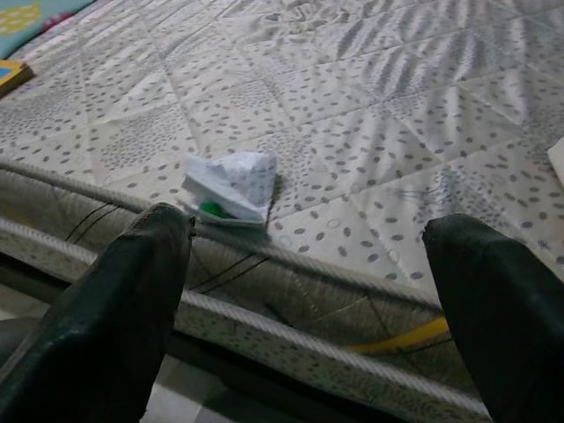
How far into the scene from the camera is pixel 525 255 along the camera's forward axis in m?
0.070

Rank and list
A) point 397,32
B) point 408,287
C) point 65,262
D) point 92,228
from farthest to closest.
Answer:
point 397,32, point 65,262, point 92,228, point 408,287

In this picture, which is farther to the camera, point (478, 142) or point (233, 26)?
point (233, 26)

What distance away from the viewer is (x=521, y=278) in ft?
0.213

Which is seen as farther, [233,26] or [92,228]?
[233,26]

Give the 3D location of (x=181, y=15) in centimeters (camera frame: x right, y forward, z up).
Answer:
(-15.0, 55.0, 30.0)

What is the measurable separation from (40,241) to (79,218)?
0.257 ft

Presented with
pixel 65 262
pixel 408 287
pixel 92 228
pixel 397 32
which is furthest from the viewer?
pixel 397 32

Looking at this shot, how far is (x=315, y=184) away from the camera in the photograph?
30.5cm

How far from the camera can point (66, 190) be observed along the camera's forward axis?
0.328m

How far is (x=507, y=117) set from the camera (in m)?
0.349

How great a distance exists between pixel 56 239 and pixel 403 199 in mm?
325

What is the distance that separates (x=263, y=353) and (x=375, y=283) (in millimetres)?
163

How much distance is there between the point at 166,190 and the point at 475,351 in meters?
0.278

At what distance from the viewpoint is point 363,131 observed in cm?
34.6

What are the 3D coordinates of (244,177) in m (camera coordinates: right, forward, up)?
(-0.028, 0.283, 0.026)

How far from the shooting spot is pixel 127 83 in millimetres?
432

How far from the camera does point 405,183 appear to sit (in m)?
0.300

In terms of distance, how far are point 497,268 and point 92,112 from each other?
1.412ft

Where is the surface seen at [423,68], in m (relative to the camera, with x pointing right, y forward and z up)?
(0.165, 0.414, 0.165)

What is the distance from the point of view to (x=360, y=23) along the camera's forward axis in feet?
1.630

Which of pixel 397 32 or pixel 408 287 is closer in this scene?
pixel 408 287

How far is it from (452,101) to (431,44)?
0.123m
